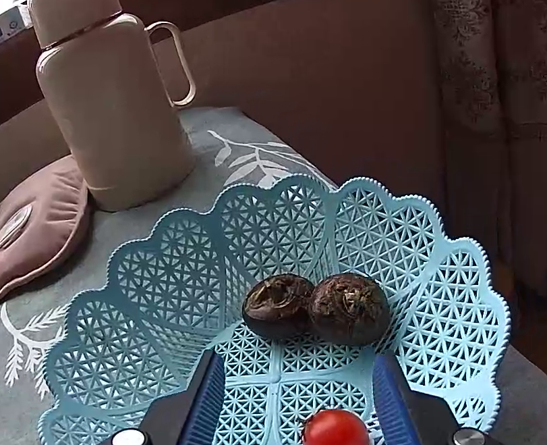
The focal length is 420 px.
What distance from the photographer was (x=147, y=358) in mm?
221

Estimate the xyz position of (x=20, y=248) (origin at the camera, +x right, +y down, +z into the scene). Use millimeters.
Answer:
(-241, 19, 342)

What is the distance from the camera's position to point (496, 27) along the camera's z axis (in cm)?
63.4

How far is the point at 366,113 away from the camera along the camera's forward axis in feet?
2.62

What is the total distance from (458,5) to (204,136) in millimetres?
535

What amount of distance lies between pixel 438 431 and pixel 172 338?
0.19m

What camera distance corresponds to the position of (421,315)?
0.19 metres

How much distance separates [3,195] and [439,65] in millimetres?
877

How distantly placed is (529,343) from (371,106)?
690 mm

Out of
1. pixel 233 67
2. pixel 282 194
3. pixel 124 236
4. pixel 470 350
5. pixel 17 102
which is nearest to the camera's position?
pixel 470 350

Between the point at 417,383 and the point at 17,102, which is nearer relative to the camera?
the point at 417,383

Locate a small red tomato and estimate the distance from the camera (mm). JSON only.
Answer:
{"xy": [336, 437], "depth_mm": 150}

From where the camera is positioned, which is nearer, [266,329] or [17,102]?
[266,329]

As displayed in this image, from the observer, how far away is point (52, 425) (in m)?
0.15

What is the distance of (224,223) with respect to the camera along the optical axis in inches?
10.32

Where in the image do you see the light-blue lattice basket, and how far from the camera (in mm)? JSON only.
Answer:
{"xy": [137, 287], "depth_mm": 240}

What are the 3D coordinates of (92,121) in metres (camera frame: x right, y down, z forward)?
(-0.173, -0.098, 0.364)

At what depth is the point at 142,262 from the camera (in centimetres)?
24.5

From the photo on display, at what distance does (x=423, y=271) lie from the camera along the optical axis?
200 mm
